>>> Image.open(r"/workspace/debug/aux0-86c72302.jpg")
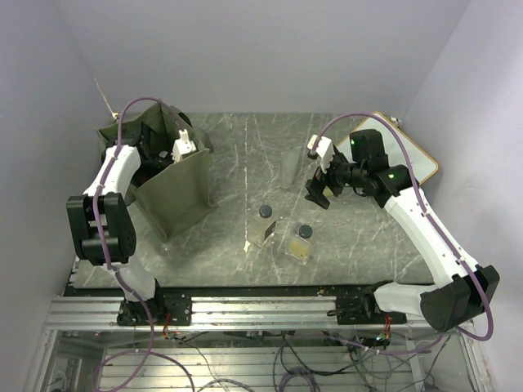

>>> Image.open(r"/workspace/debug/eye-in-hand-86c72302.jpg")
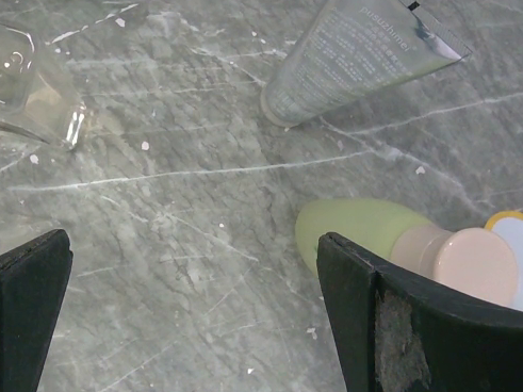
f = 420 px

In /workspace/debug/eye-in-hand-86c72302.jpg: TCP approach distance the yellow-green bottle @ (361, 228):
2.9 in
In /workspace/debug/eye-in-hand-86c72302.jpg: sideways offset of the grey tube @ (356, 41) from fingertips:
right 3.4 in
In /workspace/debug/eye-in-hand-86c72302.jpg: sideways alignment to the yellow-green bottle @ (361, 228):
right 4.1 in
